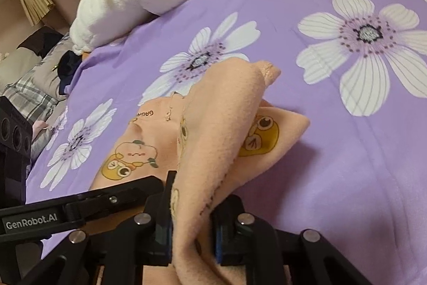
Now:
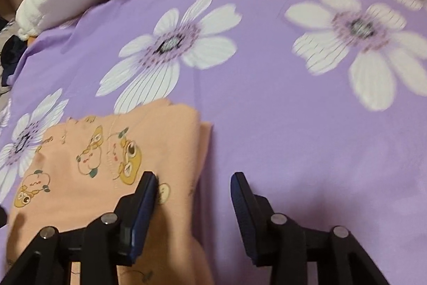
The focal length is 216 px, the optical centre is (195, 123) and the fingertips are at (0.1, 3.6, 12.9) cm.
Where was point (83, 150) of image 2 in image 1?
[129, 148]
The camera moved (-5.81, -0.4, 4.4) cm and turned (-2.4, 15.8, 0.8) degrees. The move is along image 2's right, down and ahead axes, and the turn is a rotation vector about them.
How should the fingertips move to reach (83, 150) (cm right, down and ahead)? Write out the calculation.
Same point in image 1: (129, 148)
Lens distortion: too large to triangulate
Depth: about 19.2 cm
Right of the camera: about -11.1 cm
Down from the camera: about 2.7 cm
Offset = (right, down, depth) - fingertips = (-11.1, 2.7, 19.2) - (0.1, 3.6, 12.9) = (-11.2, -0.9, 6.3) cm
Between the fingers? no
